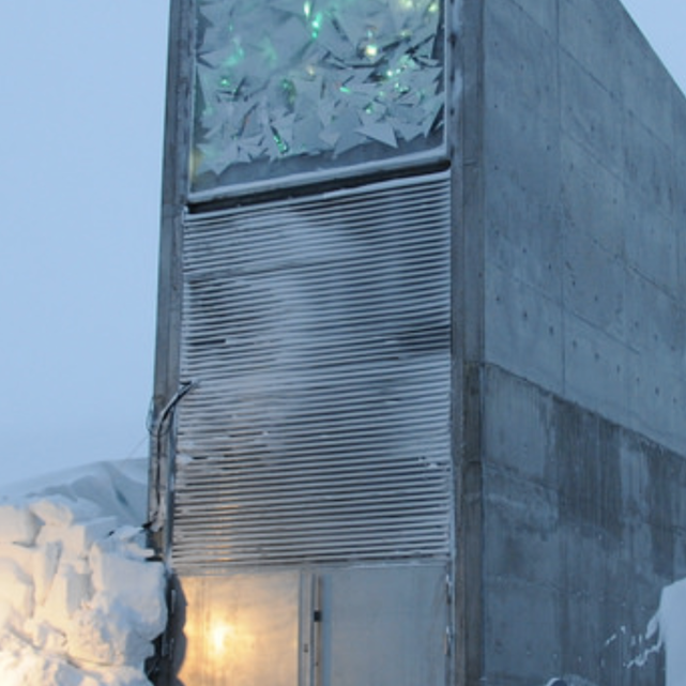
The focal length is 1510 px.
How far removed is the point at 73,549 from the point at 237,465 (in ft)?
3.44

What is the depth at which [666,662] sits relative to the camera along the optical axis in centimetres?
1029

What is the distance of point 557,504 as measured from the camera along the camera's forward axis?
8.91 m

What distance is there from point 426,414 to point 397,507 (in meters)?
0.53

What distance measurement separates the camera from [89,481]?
11866 millimetres

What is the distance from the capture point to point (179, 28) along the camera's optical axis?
956cm

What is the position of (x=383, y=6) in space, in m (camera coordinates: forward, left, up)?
(8.98, -0.24, 1.97)

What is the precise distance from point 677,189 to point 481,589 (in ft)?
16.2

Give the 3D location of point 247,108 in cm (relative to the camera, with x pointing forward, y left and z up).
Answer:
(919, 58, 142)

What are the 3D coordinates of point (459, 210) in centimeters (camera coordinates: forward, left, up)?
(843, -64, 73)

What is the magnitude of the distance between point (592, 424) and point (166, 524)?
2.76 metres

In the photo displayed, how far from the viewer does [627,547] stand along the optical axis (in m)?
9.92

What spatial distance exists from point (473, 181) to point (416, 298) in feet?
2.35

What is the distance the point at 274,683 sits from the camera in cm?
830

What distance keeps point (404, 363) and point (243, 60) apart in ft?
7.40

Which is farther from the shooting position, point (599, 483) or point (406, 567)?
point (599, 483)

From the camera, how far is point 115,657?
8.21m

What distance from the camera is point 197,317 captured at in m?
8.97

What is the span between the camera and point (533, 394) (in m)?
8.77
